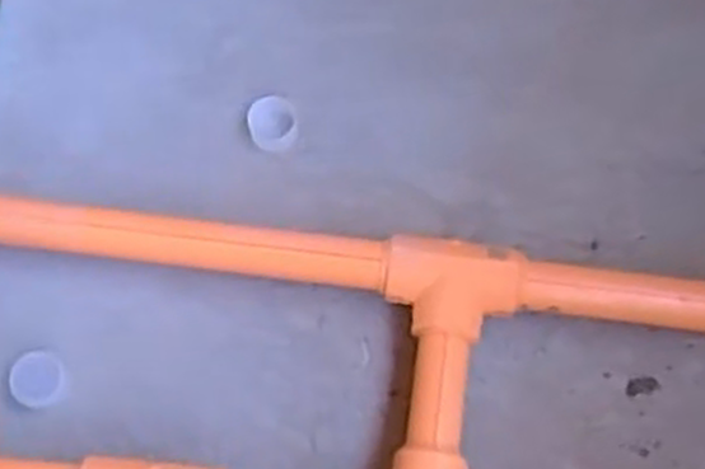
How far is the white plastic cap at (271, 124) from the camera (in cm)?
57.6
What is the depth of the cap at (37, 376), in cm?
51.4
